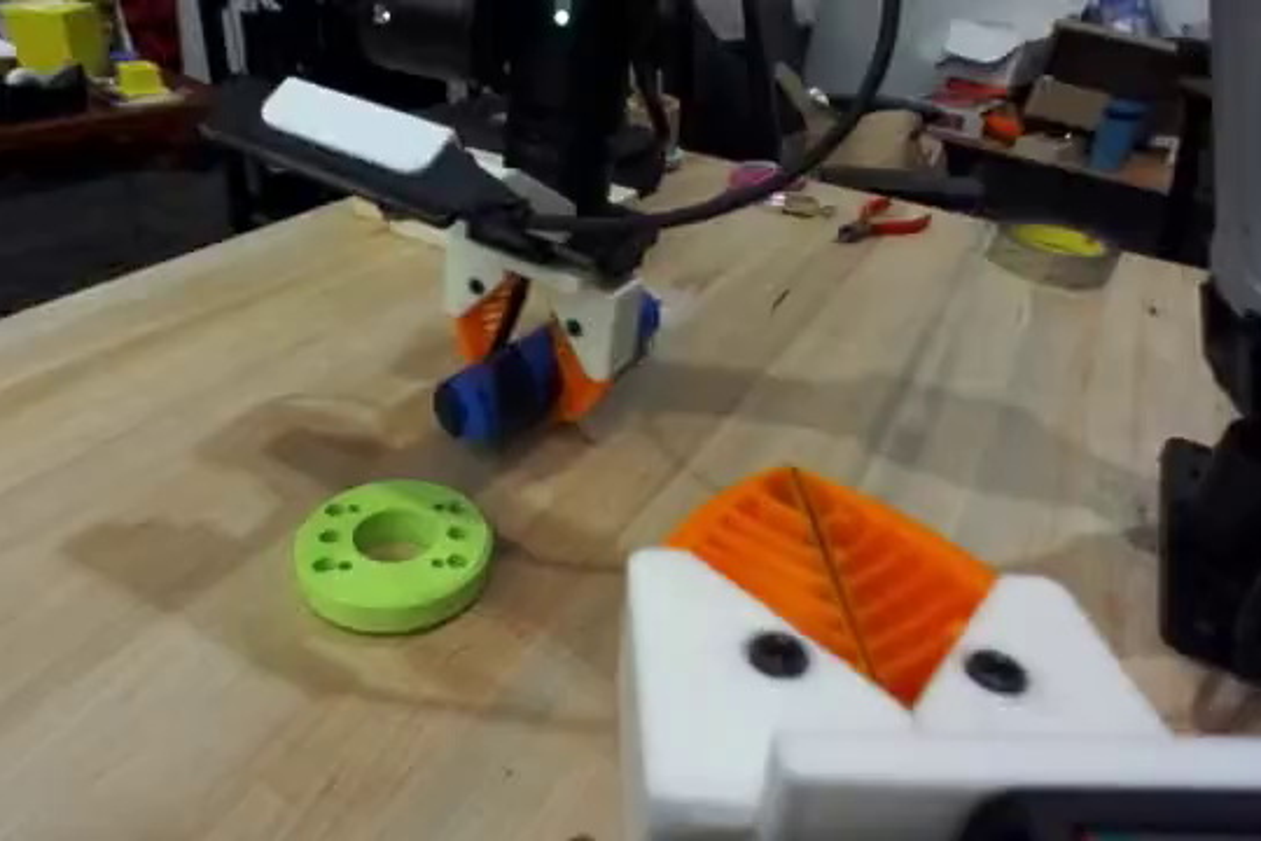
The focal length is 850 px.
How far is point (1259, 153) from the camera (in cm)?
31.0
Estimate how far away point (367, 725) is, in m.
0.327
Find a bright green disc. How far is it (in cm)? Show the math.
Pixel: (395, 540)
Edges: (295, 557), (489, 557)
Size in the image = 489 - 295 = 194 px
Actual size ≈ 8.4 cm
Distance = focal length · actual size / size in the image = 850 · 8.4 / 194 = 36.8 cm
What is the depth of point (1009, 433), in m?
0.541
